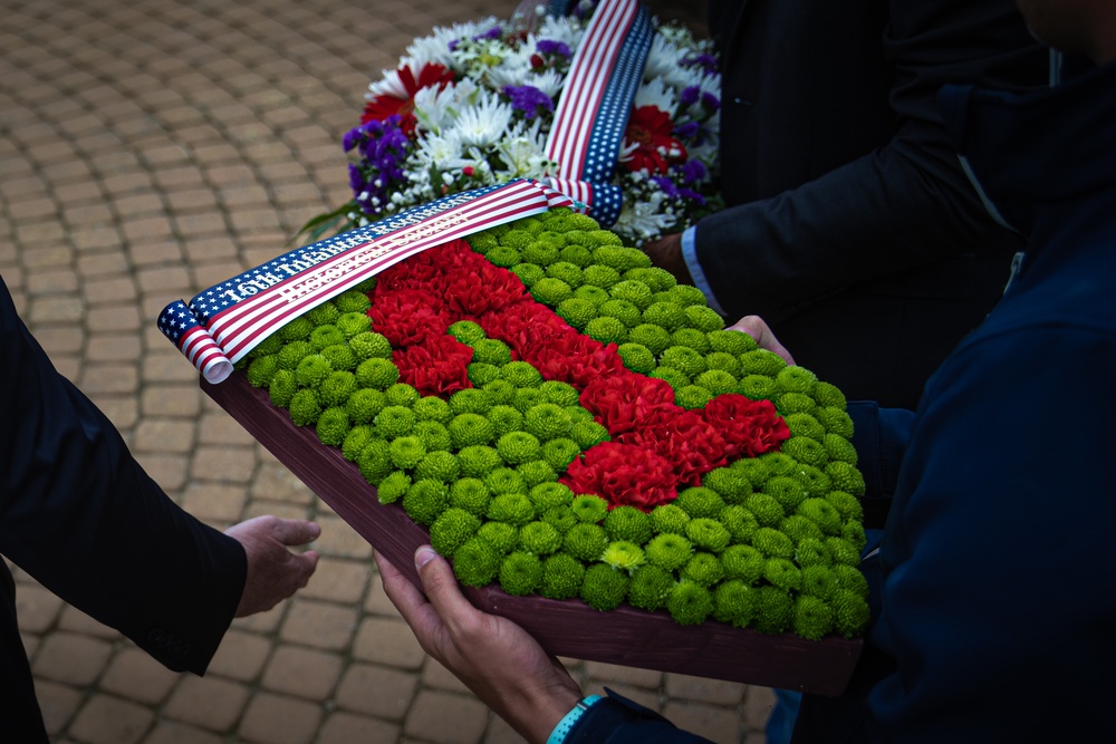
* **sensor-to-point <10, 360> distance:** 116 cm.
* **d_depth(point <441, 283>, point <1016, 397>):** 35 cm.
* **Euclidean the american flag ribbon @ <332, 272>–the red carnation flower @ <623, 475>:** 31 cm.
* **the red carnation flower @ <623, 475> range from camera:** 110 cm.
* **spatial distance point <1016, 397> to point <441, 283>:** 52 cm.
